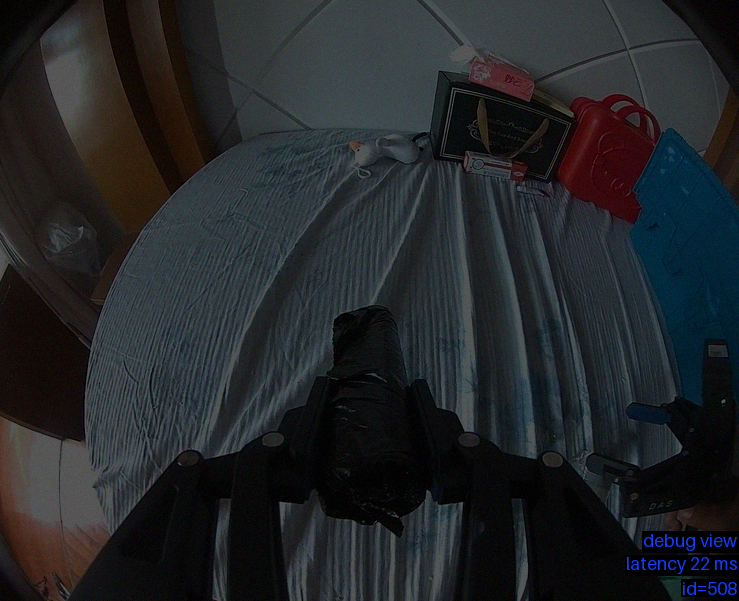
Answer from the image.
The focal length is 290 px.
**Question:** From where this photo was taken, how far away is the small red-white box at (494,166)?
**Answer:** About 49.8 cm.

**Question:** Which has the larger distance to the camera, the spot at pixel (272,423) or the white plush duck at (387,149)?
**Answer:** The white plush duck at (387,149).

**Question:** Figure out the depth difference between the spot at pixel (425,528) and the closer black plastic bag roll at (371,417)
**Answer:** About 12.4 cm.

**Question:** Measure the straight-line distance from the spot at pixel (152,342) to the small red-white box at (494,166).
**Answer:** About 67.8 cm.

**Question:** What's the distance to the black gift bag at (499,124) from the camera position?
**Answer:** About 44.0 cm.

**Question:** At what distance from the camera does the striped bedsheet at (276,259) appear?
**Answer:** About 39.2 cm.

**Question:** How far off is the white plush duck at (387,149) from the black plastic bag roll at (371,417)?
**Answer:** About 51.4 cm.

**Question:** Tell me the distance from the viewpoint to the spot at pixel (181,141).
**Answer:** About 51.3 cm.

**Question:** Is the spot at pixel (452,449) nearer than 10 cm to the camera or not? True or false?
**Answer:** True.

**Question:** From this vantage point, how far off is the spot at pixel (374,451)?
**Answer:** About 7.9 cm.

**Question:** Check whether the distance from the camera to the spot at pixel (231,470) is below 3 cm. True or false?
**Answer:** False.

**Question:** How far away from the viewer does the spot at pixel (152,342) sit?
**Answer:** About 31.7 cm.

